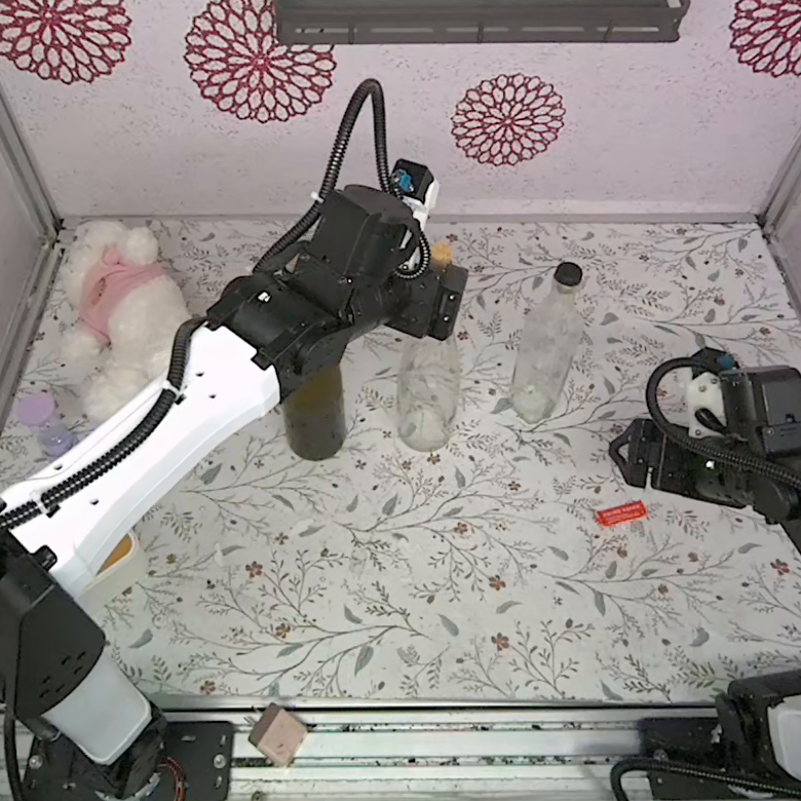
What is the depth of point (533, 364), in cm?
96.8
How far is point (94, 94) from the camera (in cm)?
110.0
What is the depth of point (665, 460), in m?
0.73
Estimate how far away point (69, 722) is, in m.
0.55
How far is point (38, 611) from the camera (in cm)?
40.7
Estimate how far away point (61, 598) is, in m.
0.42
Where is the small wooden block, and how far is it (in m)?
(279, 736), 0.754 m
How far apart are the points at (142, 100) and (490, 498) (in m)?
0.73
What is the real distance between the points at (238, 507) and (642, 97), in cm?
79.8
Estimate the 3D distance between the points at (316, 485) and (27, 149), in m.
0.68
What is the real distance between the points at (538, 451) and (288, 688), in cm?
40.7
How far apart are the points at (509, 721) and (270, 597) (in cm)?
28.5
